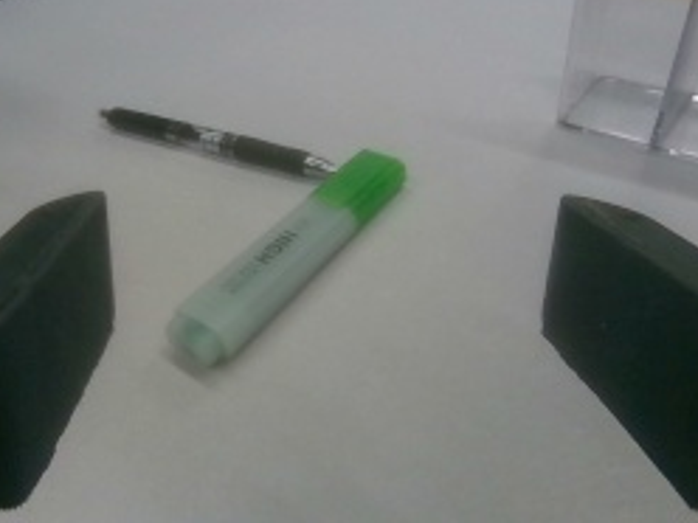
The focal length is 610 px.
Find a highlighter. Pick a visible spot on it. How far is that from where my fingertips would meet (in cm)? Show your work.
Where the fingertips would meet: at (320, 221), depth ≈ 11.2 cm
Highlighter: at (226, 313), depth ≈ 20.0 cm
Forward = object depth - fingertip depth = 20.0 - 11.2 = 8.8 cm
Right of the fingertips ≈ -2.4 cm
Down from the fingertips ≈ 3.5 cm
Straight-line distance = sqrt(forward^2 + right^2 + down^2) = sqrt(8.8^2 + (-2.4)^2 + 3.5^2) = 9.8 cm
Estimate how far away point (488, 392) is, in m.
0.183
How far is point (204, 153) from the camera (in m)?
0.309
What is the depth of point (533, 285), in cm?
21.4
